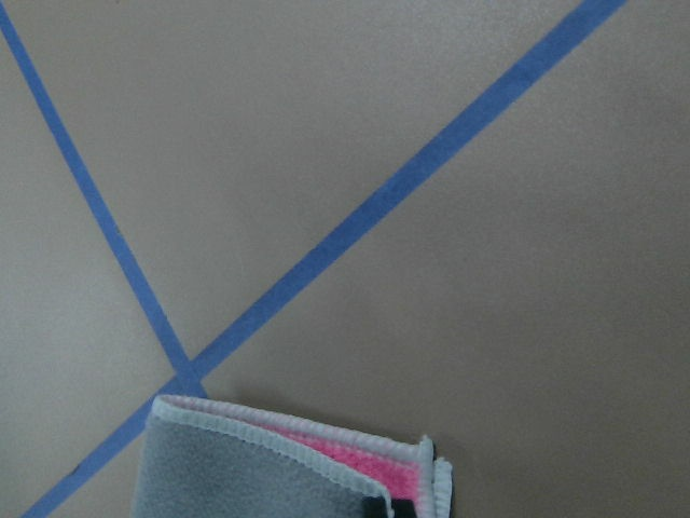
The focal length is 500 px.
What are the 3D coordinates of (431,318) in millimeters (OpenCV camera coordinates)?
(31, 22, 179)

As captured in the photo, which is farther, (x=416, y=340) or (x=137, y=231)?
(x=137, y=231)

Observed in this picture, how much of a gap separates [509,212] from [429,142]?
3.9 cm

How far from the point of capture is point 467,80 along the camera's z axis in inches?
7.02

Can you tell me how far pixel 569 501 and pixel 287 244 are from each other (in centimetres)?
13.6

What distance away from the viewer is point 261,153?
21.7 centimetres

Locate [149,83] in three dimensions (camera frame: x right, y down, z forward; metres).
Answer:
(-0.099, -0.088, 0.251)

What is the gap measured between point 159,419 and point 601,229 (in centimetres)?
18.8

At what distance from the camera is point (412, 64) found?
0.188m

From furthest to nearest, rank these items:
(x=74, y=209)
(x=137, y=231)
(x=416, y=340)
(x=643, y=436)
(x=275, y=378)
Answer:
(x=74, y=209) > (x=137, y=231) > (x=275, y=378) > (x=416, y=340) > (x=643, y=436)

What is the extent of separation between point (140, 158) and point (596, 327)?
0.714ft

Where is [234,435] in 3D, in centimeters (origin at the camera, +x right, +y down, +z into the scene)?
(-4.3, 6.9, 19.4)

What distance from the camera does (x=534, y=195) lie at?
0.544 ft

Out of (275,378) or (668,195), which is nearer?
(668,195)

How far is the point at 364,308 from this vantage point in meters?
0.191

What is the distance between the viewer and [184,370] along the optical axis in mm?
229

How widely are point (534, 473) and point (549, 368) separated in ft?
0.112

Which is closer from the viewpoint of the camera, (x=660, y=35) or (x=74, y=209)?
(x=660, y=35)

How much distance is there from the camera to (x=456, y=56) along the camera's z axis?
0.180 meters

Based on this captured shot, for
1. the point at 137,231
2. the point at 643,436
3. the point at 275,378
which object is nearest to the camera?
the point at 643,436

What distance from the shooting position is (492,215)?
0.563 ft

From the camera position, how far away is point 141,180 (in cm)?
24.9

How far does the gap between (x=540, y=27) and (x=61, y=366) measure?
277 mm
